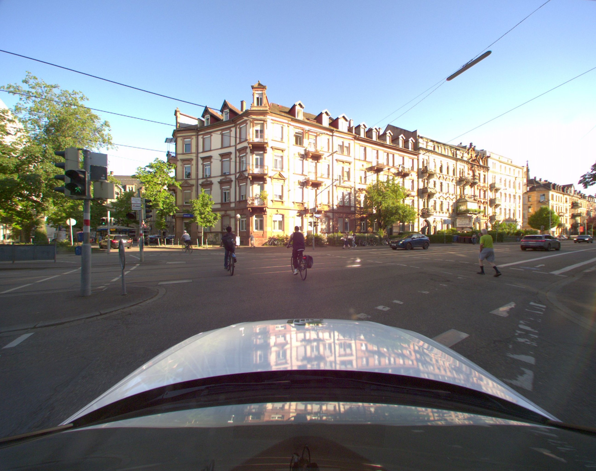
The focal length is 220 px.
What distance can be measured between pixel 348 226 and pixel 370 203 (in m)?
4.61

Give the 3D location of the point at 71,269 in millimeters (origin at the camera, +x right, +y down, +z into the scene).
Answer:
(-9513, 1457, 9203)

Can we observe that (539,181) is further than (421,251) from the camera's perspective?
Yes

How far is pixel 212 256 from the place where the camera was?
1472 cm

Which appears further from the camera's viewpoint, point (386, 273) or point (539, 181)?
point (539, 181)

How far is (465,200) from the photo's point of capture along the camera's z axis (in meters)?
44.7

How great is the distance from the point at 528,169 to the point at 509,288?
260 ft

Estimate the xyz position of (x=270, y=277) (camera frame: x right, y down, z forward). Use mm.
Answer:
(-1076, 1431, 7535)

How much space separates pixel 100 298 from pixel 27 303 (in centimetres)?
129

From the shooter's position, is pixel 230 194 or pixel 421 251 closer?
pixel 421 251

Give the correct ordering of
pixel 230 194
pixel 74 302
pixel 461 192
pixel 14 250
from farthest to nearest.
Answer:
pixel 461 192 > pixel 230 194 > pixel 14 250 > pixel 74 302

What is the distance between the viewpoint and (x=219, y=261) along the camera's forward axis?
1228cm

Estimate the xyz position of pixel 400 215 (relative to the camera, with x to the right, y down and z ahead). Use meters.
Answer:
(12.91, -2.47, 29.34)

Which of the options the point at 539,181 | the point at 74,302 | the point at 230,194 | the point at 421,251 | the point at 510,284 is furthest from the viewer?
the point at 539,181

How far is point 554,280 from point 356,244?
17.1 metres

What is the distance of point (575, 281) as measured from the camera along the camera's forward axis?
758 centimetres

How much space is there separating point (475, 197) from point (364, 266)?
175ft

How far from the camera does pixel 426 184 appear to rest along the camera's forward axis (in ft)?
134

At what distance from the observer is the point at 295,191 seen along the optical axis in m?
28.6

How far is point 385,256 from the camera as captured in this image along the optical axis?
15611 mm

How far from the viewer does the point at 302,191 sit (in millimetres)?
29049

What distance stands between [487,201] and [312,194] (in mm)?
45977

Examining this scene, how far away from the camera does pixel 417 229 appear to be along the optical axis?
3971 centimetres
